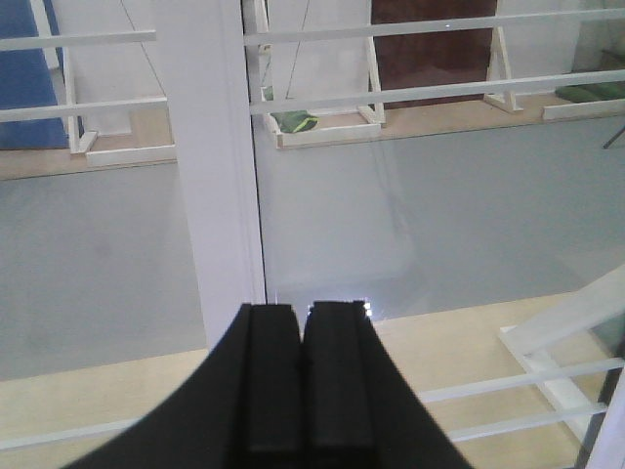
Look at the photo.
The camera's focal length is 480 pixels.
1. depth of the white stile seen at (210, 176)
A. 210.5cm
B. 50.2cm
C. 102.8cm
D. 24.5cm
B
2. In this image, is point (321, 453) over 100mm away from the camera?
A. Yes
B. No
B
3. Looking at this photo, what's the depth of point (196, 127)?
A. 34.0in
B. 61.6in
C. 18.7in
C
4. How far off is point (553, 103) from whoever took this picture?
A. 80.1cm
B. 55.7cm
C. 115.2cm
B
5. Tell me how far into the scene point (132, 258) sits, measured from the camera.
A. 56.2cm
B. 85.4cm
A
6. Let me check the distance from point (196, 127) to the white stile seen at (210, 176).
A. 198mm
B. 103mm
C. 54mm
C
